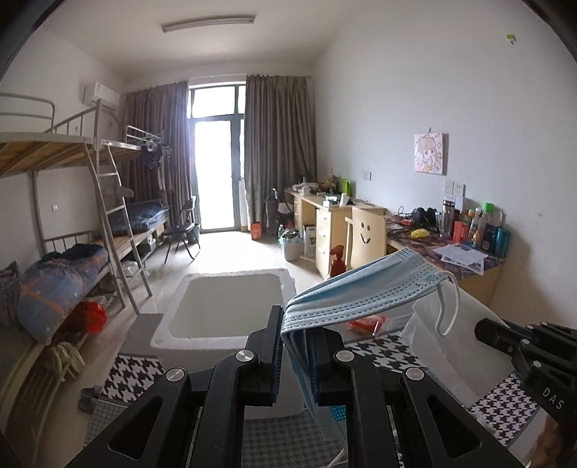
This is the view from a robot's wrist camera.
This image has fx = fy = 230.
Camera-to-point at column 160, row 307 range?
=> Approx. 1.7 m.
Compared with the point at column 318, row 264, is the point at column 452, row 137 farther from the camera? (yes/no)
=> No.
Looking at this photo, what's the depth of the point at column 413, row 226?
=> Approx. 1.3 m.
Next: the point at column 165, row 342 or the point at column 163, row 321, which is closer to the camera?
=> The point at column 165, row 342.
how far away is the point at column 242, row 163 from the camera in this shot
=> Approx. 3.7 m.
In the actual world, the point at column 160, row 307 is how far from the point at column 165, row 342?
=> Approx. 1.9 m.
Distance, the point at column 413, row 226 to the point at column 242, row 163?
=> Approx. 3.1 m.
